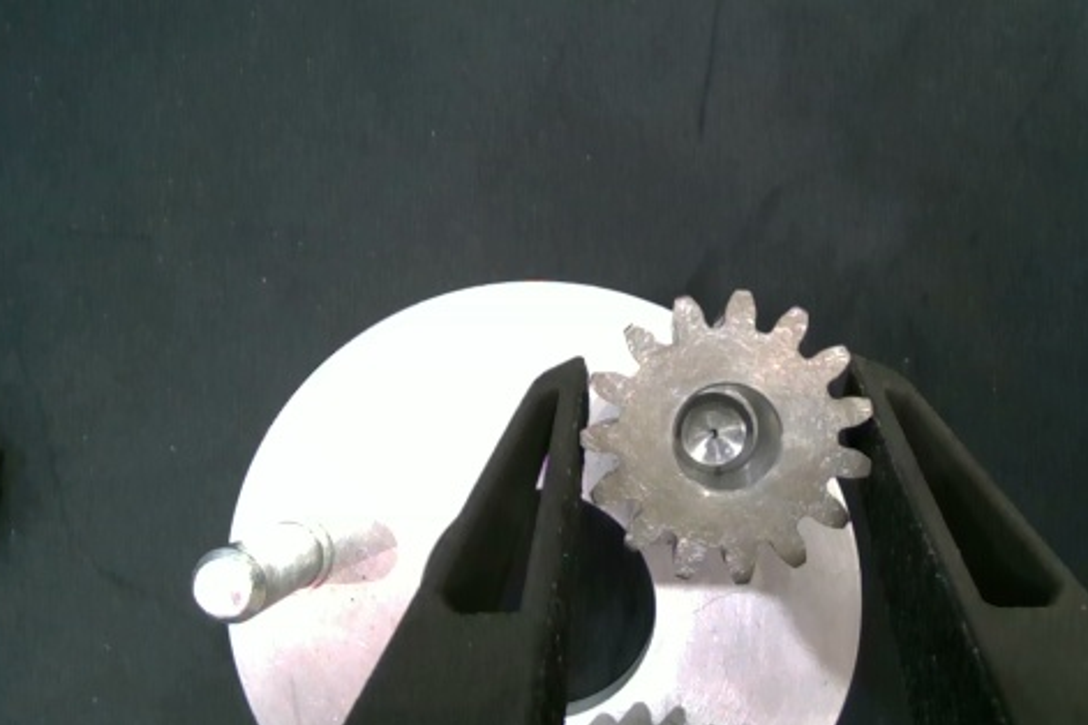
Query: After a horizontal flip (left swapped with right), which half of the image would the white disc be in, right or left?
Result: right
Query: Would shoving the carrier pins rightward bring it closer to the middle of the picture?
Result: yes
